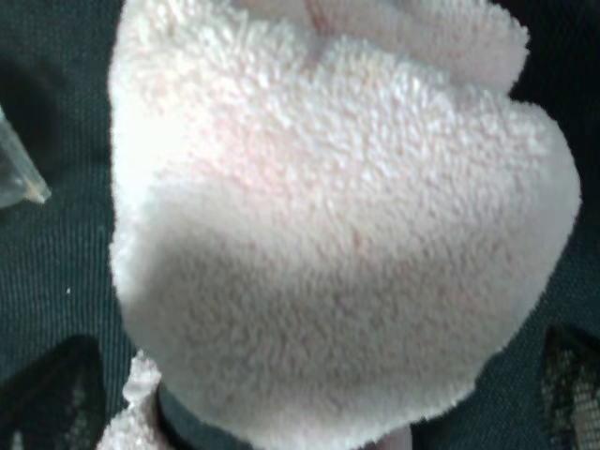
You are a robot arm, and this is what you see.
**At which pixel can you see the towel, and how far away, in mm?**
(329, 234), 89 mm

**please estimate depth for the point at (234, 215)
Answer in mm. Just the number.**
90

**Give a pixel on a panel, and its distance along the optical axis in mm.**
can't see any panel

